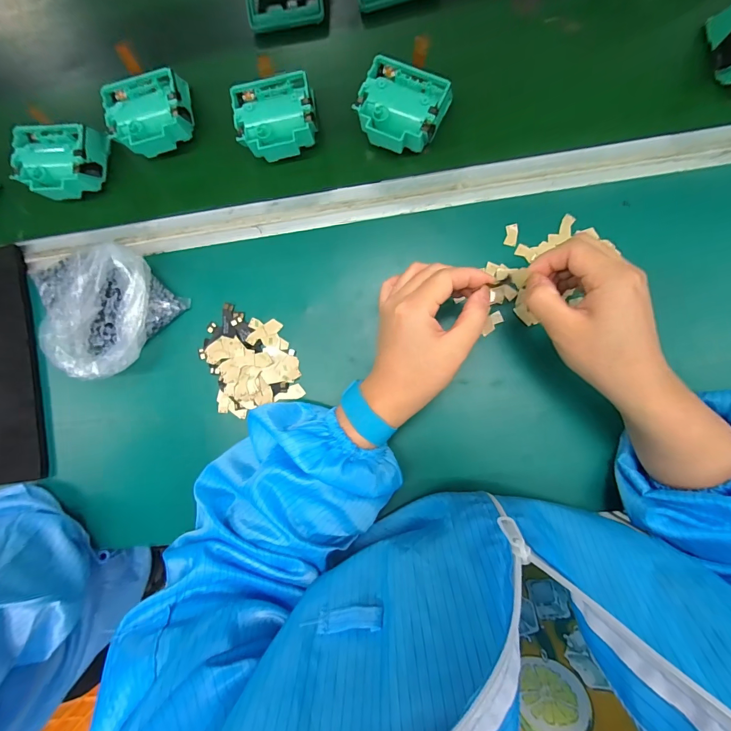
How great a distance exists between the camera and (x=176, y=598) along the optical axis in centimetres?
27.2

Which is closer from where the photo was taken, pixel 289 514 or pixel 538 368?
pixel 289 514

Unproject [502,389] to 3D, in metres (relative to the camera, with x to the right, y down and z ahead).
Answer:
(0.128, 0.022, 0.341)

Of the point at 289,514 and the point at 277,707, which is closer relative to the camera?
the point at 277,707

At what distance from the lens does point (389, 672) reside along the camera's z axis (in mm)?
191

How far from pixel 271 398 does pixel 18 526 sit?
0.249m

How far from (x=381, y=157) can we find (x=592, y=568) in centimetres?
38.8

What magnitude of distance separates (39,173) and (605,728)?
2.039ft

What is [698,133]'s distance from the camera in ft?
1.085

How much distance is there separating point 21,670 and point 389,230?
0.517 m

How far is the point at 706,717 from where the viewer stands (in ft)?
0.455

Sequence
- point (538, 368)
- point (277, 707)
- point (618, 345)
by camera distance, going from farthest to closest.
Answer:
point (538, 368), point (618, 345), point (277, 707)

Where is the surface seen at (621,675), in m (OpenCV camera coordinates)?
(0.112, 0.135, 0.160)

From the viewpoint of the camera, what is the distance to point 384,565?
0.252 meters

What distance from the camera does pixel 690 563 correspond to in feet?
0.796

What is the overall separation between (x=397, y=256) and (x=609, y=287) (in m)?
0.183

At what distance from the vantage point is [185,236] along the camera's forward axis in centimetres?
38.6

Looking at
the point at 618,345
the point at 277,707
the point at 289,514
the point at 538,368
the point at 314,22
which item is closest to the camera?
the point at 277,707

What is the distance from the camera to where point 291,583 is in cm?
28.4

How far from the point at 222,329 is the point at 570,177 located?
0.365 m

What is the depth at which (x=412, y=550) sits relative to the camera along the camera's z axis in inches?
9.73

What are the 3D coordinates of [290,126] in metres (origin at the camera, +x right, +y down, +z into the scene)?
(-0.071, -0.225, 0.346)
